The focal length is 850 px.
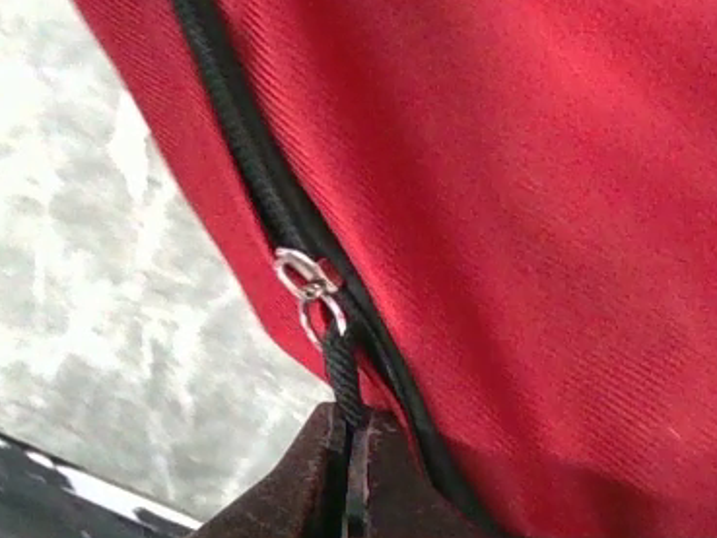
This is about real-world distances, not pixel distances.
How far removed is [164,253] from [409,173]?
0.100 m

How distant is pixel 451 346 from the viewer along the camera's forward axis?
154 mm

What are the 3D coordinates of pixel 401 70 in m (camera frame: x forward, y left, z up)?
(0.157, -0.008, 0.036)

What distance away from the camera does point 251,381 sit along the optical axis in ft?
0.770

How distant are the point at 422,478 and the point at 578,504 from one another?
2.43 inches

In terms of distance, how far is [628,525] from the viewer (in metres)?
0.147

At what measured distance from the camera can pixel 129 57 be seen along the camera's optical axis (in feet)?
0.578

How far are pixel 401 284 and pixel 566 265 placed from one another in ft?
0.098

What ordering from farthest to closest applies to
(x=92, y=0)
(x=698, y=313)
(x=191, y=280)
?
(x=191, y=280), (x=92, y=0), (x=698, y=313)

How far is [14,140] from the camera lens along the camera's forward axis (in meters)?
0.245

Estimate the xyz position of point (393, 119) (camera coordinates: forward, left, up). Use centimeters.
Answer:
(15.7, -0.7, 2.7)

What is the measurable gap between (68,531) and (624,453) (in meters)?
0.222

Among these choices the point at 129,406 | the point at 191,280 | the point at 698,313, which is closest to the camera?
the point at 698,313

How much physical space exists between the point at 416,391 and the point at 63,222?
13.7cm

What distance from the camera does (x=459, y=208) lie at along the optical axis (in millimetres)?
155

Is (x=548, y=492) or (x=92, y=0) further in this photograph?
(x=92, y=0)

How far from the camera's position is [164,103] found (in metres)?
0.171

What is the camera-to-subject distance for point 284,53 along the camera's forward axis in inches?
6.18

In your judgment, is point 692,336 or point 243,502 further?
point 692,336

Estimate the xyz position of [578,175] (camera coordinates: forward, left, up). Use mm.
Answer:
(149, -39, 16)

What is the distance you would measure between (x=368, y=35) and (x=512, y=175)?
0.037 m

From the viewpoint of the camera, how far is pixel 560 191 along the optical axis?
0.493ft

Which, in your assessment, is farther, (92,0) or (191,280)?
(191,280)
